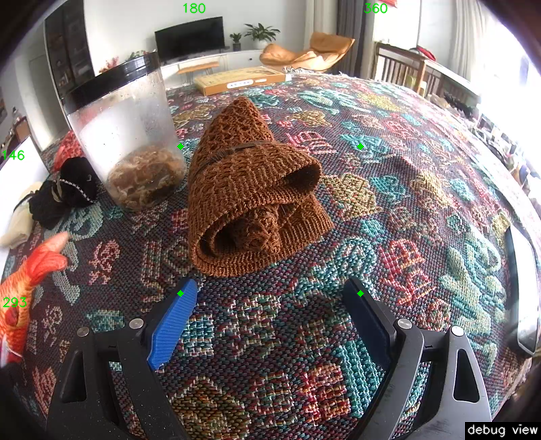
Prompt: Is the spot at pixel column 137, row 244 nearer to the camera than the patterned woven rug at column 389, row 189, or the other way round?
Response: the spot at pixel column 137, row 244

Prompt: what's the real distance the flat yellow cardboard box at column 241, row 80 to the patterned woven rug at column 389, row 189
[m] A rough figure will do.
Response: 0.34 m

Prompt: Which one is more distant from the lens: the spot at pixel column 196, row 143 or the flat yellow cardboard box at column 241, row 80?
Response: the flat yellow cardboard box at column 241, row 80

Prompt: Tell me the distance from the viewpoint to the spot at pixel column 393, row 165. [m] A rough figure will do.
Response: 0.18 m

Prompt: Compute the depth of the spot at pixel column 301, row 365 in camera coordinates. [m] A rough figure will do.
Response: 0.09 m

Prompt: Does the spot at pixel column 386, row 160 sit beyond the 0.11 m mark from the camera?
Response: yes

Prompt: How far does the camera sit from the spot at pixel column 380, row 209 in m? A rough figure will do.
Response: 0.15 m

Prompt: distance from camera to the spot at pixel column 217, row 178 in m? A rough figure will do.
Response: 0.10 m

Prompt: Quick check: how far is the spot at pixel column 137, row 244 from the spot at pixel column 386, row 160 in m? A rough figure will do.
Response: 0.24 m

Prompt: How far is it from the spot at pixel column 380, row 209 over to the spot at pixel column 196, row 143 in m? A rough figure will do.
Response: 0.19 m

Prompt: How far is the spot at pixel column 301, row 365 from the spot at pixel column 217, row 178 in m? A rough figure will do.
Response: 0.10 m

